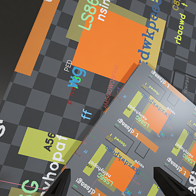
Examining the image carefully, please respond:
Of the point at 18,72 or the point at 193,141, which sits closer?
the point at 18,72

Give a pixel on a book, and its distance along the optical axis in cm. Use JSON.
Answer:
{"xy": [139, 140], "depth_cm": 20.2}

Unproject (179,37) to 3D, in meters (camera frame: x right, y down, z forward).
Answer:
(0.134, -0.099, 0.252)

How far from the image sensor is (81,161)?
0.183 meters

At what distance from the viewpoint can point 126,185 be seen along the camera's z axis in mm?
190

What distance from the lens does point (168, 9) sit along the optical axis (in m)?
0.255

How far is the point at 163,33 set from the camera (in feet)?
0.809

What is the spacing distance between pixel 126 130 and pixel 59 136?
84 millimetres

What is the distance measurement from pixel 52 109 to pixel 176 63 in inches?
7.90

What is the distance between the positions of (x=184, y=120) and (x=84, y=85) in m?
0.151

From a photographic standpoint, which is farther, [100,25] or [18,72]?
[100,25]

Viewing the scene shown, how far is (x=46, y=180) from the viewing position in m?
0.181

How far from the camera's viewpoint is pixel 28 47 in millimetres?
198

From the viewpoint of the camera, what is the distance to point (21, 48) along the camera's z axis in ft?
2.659

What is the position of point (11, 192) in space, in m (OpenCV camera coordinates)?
(-0.095, 0.105, 0.172)

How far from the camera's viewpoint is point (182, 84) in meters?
0.240

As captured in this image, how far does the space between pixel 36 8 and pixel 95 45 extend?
2.748 feet
